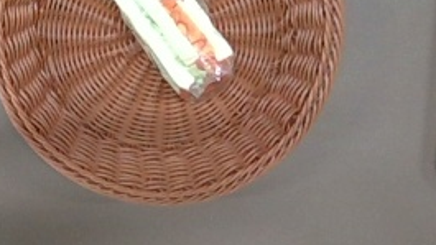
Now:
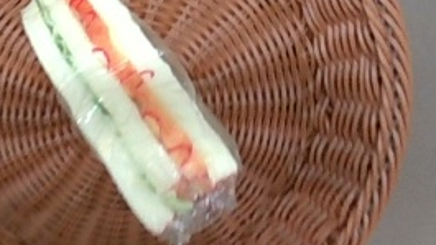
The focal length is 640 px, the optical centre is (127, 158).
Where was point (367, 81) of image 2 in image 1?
[317, 15]
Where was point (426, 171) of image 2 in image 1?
[360, 84]
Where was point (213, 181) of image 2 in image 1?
[218, 60]
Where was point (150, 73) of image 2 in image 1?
out of view
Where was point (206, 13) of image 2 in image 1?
out of view
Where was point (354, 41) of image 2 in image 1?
out of view
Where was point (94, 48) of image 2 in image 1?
out of view
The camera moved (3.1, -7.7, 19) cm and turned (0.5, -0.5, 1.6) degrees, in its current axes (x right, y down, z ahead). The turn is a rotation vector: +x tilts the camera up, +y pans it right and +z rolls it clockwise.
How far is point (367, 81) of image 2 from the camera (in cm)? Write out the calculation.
Match in image 1: (317, 15)
Lens distortion: small
Without the rotation = (317, 15) rotated by (-0.5, 0.5, -1.6) degrees = (319, 15)
Parallax in y = 15 − 81 = -66 px
Pixels from centre = 15 − 158 = -143 px
Depth = (focal length × move down − pixels from centre × move ahead) / parallax = (640 × (-7.7) − (-143) × 19) / (-66) = (-4928 − (-2717)) / (-66) = -2211 / (-66) = 33.5 cm
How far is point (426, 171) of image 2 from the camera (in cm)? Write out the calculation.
Match in image 1: (360, 84)
Lens distortion: small
Without the rotation = (360, 84) rotated by (-0.5, 0.5, -1.6) degrees = (364, 83)
Parallax in y = 83 − 171 = -88 px
Pixels from centre = 83 − 158 = -75 px
Depth = (focal length × move down − pixels from centre × move ahead) / parallax = (640 × (-7.7) − (-75) × 19) / (-88) = (-4928 − (-1425)) / (-88) = -3503 / (-88) = 39.8 cm
